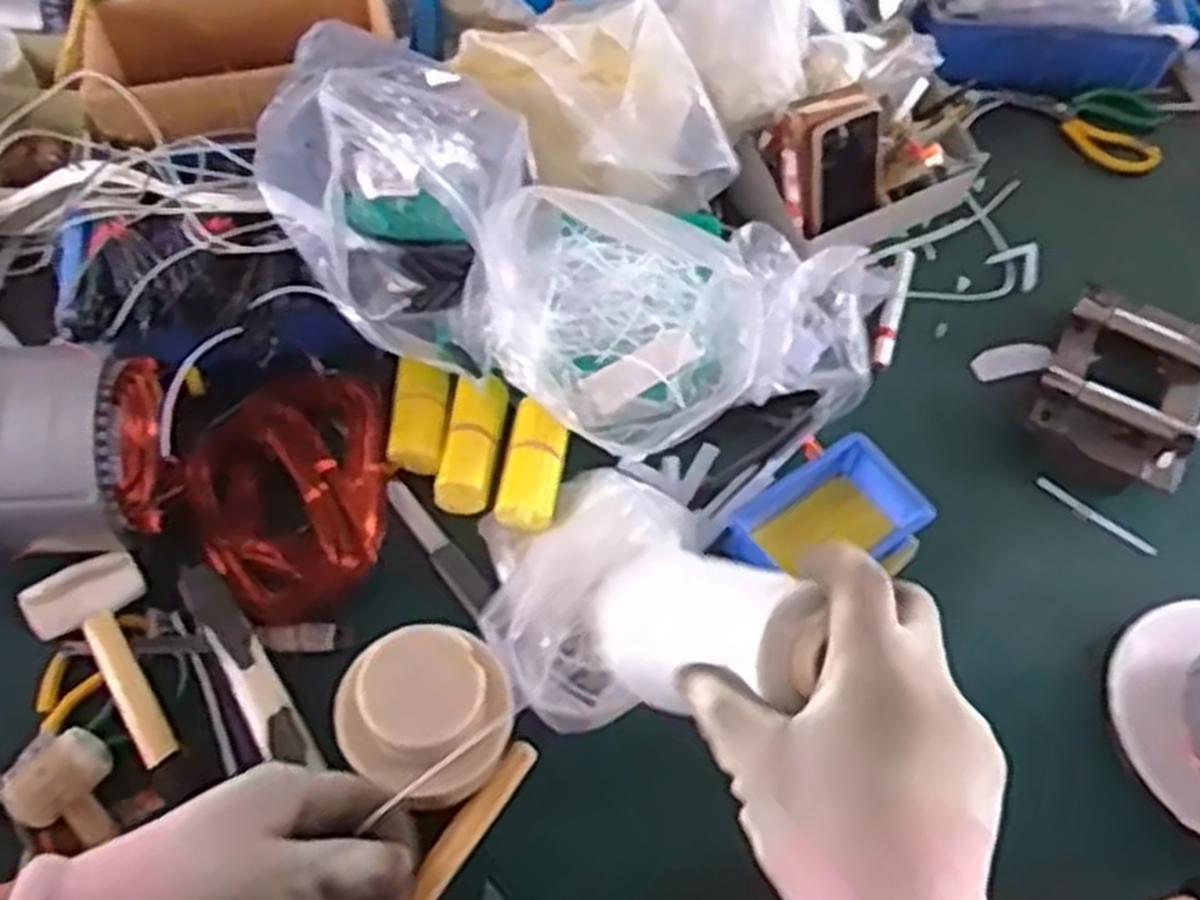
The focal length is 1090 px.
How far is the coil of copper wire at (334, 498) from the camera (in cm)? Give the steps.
Opposite edges: (290, 374), (289, 624)
True size: about 20.0 cm
Apparent size = sqrt((290 - 289)^2 + (624 - 374)^2) = 250 px
Depth = focal length * true size / apparent size = 1090 * 20.0 / 250 = 87.2 cm
